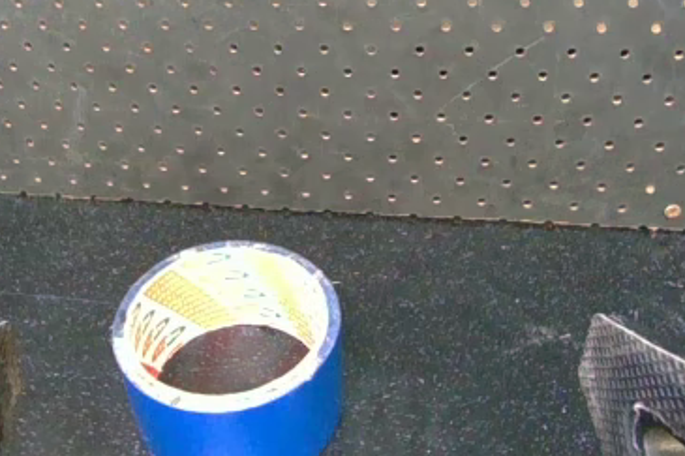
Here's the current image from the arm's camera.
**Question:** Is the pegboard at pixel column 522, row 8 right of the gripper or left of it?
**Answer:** right

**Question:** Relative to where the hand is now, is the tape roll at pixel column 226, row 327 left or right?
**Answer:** left

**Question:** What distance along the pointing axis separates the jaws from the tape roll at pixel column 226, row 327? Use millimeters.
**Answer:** 150 mm

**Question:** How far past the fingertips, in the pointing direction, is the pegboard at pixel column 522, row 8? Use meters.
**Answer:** 0.233 m

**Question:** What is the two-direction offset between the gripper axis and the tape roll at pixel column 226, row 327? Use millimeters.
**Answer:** left: 40 mm / down: 152 mm

